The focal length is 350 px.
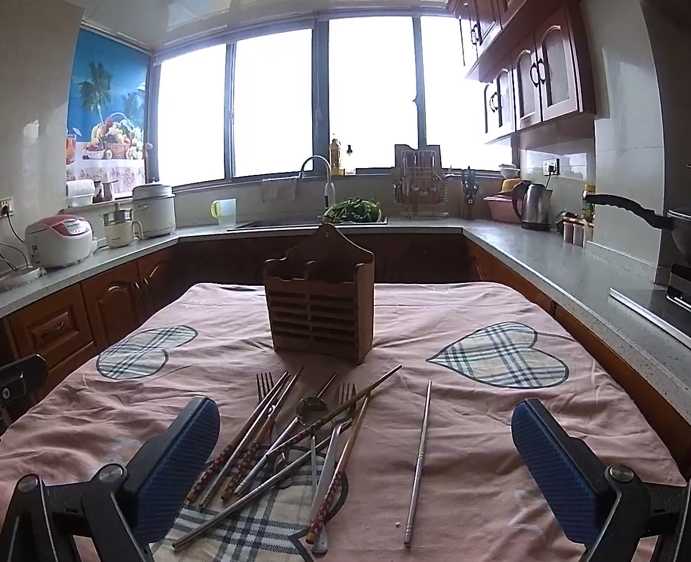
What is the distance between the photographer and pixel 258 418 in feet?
1.154

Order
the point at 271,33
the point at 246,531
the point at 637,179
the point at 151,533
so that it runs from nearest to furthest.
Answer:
the point at 151,533 → the point at 246,531 → the point at 637,179 → the point at 271,33

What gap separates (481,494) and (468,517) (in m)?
0.027

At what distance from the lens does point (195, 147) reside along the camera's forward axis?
7.607 ft

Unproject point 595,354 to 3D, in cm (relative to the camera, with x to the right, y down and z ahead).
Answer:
(39.2, 11.1, 43.7)

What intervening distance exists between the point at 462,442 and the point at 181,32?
9.630 ft

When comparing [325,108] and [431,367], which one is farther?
[325,108]

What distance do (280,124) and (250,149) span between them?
0.914ft

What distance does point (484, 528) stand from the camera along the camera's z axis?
0.649 feet

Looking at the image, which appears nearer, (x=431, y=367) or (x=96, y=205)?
(x=431, y=367)

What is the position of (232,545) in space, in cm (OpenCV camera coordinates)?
(-8.9, 19.6, 19.6)

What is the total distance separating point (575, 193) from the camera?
132.1 cm

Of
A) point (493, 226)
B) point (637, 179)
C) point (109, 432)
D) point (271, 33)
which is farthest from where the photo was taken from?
point (271, 33)

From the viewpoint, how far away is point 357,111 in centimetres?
214.7

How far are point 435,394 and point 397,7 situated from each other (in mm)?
2518

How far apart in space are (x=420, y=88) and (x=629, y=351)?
7.173ft

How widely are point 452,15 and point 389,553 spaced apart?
268.6 cm

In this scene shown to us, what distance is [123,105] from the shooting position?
188.6 centimetres

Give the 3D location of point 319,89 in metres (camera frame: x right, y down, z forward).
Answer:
(-0.193, -1.302, 2.117)

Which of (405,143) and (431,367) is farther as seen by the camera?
(405,143)

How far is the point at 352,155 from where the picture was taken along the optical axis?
6.972ft

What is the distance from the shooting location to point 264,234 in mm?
1621

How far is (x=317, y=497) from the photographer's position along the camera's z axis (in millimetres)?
247
